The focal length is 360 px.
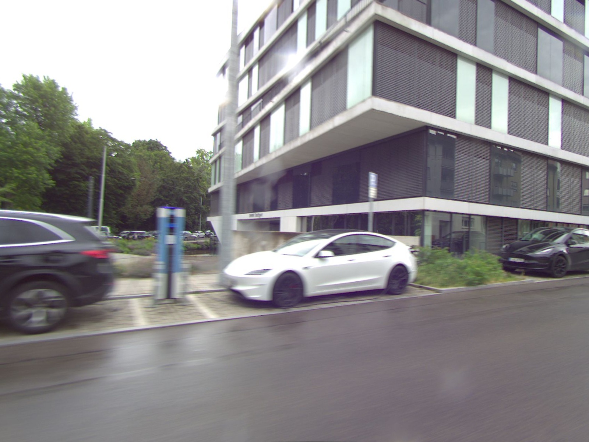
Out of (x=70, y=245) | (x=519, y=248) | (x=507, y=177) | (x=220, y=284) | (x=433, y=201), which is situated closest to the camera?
(x=70, y=245)

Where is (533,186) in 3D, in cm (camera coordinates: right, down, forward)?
(1364, -187, 1996)

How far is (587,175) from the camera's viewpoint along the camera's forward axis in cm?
2271

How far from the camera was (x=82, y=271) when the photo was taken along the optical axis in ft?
17.9

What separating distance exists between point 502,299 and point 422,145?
389 inches

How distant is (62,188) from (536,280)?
51475 mm

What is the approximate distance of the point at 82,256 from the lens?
18.1ft

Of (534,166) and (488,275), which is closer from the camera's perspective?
(488,275)

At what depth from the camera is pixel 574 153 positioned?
21.4 meters

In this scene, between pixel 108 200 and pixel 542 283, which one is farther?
pixel 108 200

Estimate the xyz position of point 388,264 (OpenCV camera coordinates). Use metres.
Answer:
(2.15, 0.95, 8.15)

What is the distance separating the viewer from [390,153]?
1756cm

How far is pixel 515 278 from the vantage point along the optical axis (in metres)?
10.0

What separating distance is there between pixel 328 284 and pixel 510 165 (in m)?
16.4

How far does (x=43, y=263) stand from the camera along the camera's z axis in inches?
208

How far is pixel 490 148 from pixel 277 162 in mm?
14137

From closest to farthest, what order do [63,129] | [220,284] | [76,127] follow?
[220,284], [63,129], [76,127]

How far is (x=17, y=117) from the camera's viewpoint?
40498 millimetres

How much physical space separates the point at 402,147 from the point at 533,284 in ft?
29.8

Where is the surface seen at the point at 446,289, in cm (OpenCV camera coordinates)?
(367, 159, 853)

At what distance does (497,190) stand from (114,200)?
5406 centimetres

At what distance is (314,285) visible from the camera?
7.24m

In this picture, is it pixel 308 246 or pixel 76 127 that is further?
pixel 76 127
